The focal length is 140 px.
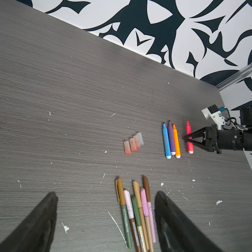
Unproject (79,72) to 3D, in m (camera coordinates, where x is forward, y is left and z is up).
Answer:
(0.445, 0.155, 0.167)

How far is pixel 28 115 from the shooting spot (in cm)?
31.5

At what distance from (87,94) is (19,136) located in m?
0.218

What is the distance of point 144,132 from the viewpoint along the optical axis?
487mm

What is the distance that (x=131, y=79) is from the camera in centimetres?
55.9

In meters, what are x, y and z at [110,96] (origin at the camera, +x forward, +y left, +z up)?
(0.471, 0.055, 0.093)

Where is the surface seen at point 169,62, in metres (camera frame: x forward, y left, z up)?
(0.764, -0.218, 0.307)

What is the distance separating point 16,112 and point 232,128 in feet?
2.049

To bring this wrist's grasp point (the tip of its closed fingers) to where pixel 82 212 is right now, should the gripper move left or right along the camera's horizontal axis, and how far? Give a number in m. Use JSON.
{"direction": "left", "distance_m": 0.081}

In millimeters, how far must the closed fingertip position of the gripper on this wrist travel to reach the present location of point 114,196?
286

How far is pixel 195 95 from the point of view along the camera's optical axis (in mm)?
747

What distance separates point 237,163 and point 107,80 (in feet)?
2.094

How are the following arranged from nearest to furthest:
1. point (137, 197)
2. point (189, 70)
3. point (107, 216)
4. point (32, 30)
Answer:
point (107, 216) < point (137, 197) < point (32, 30) < point (189, 70)

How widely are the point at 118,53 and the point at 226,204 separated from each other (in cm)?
65.4

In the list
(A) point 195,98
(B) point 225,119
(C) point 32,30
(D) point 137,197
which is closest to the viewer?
(D) point 137,197

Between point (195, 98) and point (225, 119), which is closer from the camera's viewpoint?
point (225, 119)

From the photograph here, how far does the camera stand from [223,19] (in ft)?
2.002

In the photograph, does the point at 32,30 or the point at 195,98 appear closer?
the point at 32,30

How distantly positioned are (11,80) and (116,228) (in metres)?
0.429

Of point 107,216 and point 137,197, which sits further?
point 137,197

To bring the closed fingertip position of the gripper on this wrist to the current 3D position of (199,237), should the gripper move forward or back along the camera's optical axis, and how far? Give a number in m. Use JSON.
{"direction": "back", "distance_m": 0.029}

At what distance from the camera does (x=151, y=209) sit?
38.5 centimetres

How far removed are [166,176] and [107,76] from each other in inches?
14.33

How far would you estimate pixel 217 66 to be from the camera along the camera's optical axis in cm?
82.2

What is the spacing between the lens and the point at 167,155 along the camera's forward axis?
1.597ft

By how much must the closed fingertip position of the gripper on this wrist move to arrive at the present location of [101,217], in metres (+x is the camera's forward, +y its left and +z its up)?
(0.227, 0.042, -0.147)

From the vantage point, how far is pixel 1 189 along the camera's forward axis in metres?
0.243
